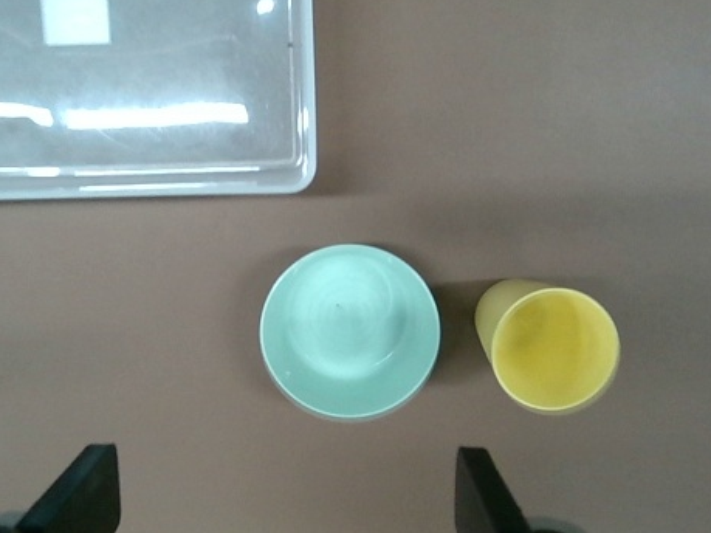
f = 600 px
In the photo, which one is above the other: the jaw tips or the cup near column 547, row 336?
The cup near column 547, row 336.

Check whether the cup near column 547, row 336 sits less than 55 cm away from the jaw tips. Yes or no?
Yes.

